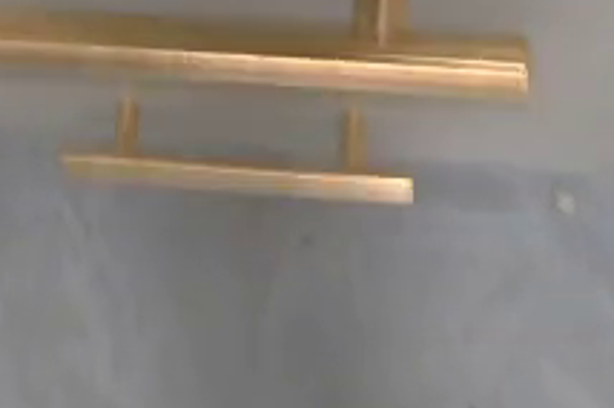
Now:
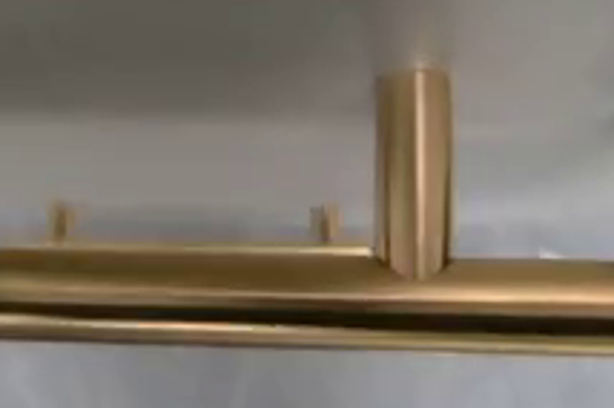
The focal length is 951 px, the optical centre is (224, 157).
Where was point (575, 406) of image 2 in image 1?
[579, 342]
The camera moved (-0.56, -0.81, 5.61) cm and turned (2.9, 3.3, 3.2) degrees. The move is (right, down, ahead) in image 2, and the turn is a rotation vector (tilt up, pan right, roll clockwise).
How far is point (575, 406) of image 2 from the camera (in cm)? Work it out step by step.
Same point in image 1: (579, 342)
Lens distortion: small
Corrected for the turn = (579, 342) rotated by (-2.9, -3.3, -3.2) degrees = (532, 370)
Disparity in x = 532 - 575 = -43 px
Pixels from centre = 532 - 224 = 308 px
Depth = (focal length · move right - pixels from centre · move ahead) / disparity = (951 · (-0.56) - 308 · 5.61) / (-43) = (-532.56 - 1727.88) / (-43) = -2260.44 / (-43) = 52.6 cm
